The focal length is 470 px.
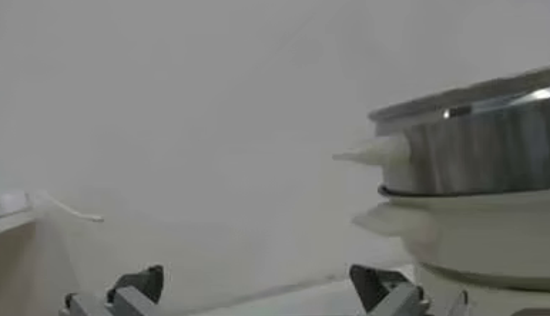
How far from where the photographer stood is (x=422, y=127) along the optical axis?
0.355 meters

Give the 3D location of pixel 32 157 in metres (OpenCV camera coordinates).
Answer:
(-0.392, -0.001, 0.720)

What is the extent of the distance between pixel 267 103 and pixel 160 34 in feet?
0.660

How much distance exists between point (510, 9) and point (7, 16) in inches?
31.26

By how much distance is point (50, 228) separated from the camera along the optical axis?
72.1 centimetres

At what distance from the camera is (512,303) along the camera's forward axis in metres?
0.328

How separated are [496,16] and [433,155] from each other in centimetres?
50.6

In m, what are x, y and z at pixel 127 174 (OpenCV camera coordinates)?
(-0.235, 0.026, 0.725)

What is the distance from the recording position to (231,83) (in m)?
0.732

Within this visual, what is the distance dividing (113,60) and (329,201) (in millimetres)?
407

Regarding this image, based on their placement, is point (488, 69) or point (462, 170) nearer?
point (462, 170)

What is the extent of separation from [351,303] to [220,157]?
28.8 centimetres

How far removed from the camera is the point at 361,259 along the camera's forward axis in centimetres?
73.2

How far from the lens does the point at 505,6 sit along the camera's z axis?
750 mm

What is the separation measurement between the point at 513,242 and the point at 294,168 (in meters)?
0.435

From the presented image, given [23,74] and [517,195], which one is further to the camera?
[23,74]

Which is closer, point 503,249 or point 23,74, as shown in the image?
point 503,249

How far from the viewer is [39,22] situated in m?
0.725

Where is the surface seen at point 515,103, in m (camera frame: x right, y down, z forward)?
(0.148, -0.034, 0.304)

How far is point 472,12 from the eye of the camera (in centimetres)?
74.8

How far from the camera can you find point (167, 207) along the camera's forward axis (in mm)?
726
